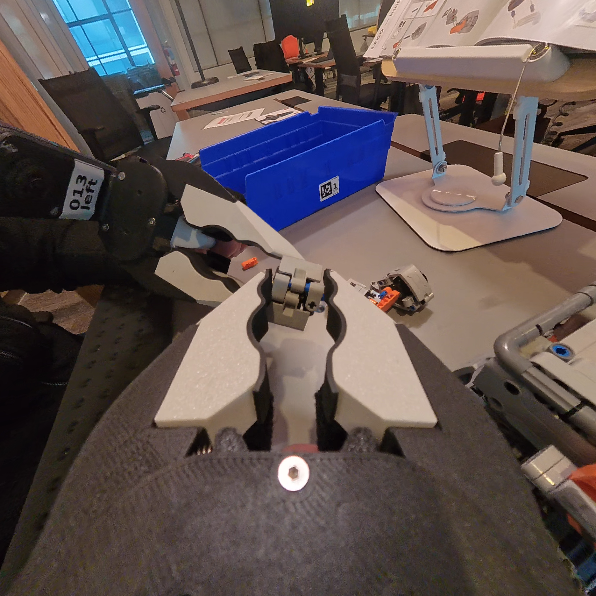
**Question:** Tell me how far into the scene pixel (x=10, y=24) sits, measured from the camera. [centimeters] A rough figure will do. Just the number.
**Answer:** 286

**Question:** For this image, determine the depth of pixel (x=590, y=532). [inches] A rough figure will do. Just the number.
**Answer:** 3

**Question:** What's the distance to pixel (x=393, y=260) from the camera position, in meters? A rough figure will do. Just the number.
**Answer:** 0.33

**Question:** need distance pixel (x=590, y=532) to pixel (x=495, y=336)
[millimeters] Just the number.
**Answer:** 181

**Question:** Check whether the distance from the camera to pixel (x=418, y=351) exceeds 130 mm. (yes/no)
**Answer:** no

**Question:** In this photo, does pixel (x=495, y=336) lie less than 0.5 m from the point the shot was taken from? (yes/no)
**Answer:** yes

